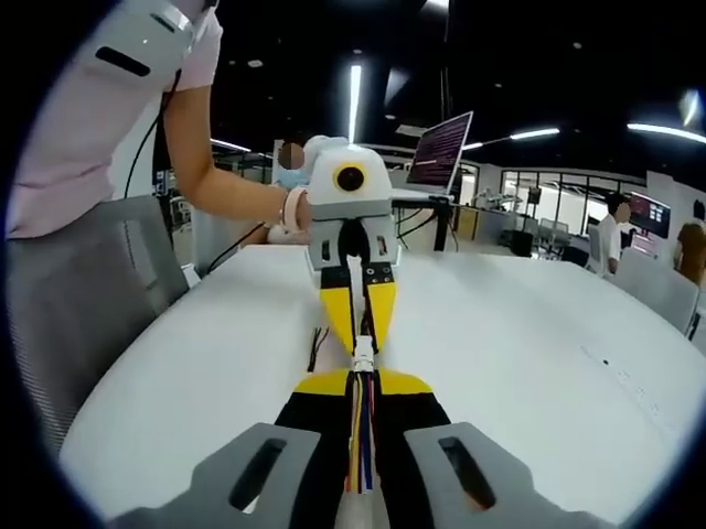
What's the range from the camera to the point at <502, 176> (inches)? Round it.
209 inches

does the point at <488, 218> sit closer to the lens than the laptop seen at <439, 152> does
No

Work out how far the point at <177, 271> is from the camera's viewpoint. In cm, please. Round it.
30 centimeters

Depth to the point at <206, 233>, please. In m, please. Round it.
0.81 meters

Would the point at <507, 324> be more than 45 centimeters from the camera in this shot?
No

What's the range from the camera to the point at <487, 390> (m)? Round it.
0.17 meters

